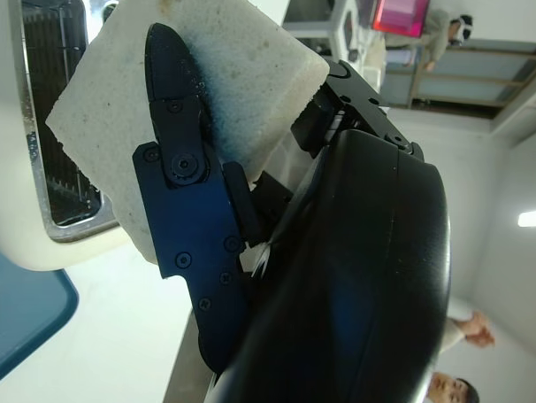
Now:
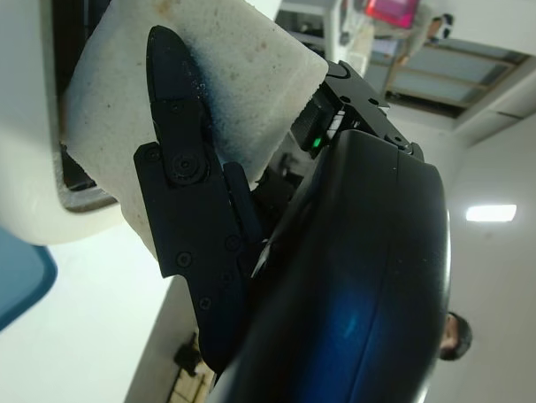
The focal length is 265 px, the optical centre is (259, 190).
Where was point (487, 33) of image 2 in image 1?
[511, 29]
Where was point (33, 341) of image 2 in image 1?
[60, 365]
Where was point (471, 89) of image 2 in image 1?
[505, 87]
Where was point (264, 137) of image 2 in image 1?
moved
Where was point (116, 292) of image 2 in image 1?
[137, 318]
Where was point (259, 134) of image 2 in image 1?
moved
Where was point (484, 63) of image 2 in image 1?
[514, 59]
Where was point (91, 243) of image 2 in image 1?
[110, 271]
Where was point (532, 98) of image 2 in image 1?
out of view
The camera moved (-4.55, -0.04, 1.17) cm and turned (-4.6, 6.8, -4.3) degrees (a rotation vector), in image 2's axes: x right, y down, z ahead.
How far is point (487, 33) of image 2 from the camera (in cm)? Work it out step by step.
Same point in image 1: (511, 29)
Lens distortion: too large to triangulate
Depth by eye ≈ 252.9 cm
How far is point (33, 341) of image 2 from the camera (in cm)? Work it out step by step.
Same point in image 1: (60, 365)
Lens distortion: too large to triangulate
Depth by eye ≈ 32.6 cm
